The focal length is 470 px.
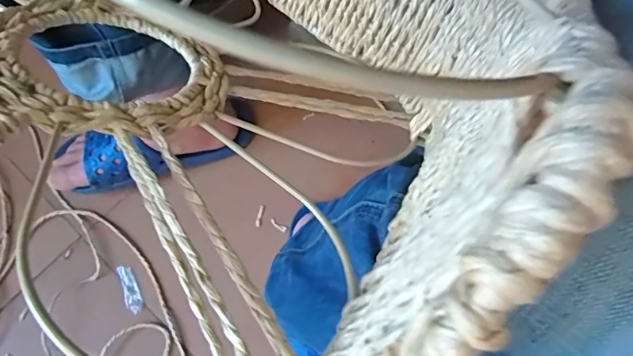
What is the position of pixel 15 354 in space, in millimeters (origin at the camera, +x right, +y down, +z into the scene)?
(-373, 219, 586)

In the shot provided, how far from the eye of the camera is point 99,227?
63.5cm

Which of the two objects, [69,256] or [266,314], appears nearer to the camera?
[266,314]

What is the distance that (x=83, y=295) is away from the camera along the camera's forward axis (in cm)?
60.0

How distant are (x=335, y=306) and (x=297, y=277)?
0.088m

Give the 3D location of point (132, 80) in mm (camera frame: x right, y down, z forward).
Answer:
(-180, -95, 462)

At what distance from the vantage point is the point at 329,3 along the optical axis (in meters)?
0.328

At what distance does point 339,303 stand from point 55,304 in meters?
0.426

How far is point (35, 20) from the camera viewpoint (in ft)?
0.762

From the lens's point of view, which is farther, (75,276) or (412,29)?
(75,276)

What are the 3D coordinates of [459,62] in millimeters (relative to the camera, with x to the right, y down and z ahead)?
(76, -61, 251)

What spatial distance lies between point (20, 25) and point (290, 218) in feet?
1.483

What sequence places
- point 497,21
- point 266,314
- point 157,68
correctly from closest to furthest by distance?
point 266,314 → point 497,21 → point 157,68

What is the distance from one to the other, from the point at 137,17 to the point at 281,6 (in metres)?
0.125

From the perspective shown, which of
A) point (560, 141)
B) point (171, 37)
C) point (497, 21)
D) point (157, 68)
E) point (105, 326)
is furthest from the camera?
point (105, 326)

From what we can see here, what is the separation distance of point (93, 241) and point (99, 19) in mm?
444

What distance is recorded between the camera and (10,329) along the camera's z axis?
1.939ft

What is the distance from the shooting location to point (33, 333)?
59.2cm

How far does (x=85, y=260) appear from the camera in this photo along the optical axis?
619 mm

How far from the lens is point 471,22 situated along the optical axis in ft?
0.831

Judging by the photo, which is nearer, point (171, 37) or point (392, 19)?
point (171, 37)

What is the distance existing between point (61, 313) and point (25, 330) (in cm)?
5.7

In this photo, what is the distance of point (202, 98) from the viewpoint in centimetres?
23.3
